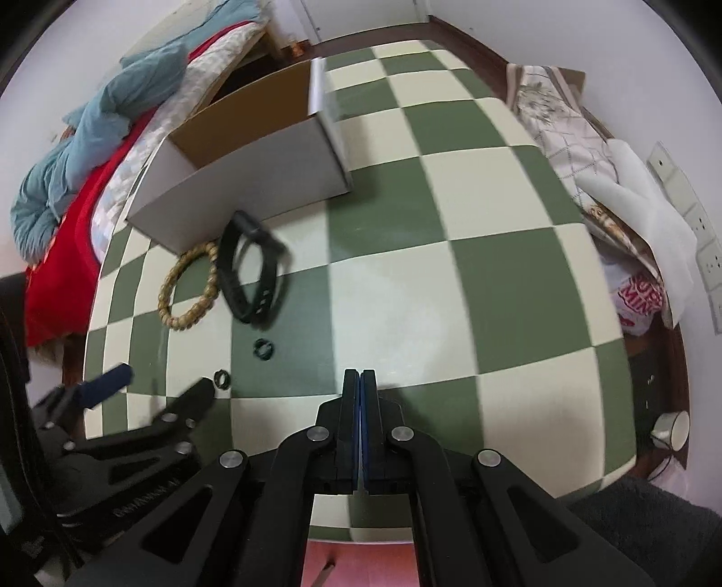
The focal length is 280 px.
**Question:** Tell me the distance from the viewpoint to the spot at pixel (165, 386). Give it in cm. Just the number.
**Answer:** 18

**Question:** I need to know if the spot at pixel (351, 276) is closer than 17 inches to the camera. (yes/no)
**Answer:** yes

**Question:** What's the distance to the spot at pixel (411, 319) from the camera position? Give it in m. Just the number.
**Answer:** 0.15

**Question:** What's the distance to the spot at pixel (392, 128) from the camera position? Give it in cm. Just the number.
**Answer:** 21

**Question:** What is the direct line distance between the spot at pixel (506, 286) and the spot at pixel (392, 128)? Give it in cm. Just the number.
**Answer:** 17

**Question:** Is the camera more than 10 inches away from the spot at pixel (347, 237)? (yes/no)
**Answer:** no

